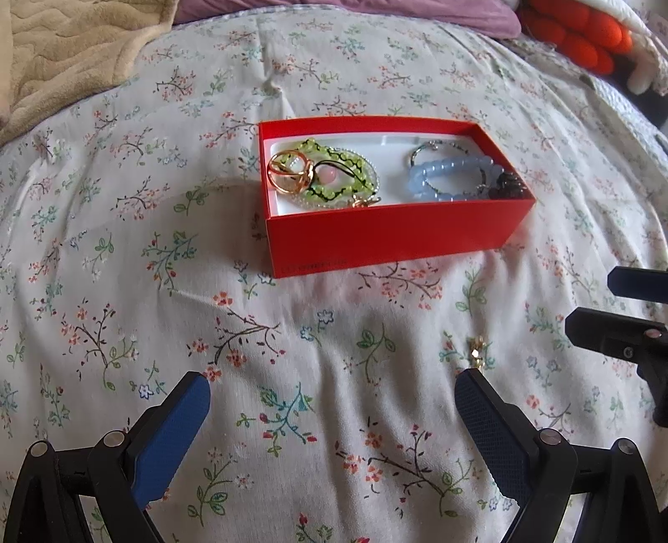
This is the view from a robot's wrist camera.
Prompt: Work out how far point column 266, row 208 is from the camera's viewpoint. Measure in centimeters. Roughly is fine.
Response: 15 cm

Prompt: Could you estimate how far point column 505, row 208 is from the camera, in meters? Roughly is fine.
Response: 0.17 m

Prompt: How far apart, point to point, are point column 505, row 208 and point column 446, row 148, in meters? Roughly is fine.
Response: 0.07 m

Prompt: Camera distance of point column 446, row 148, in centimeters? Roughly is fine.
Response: 22 cm

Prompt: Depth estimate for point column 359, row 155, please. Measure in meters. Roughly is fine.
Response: 0.20 m

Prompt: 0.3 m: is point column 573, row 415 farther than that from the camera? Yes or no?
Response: no

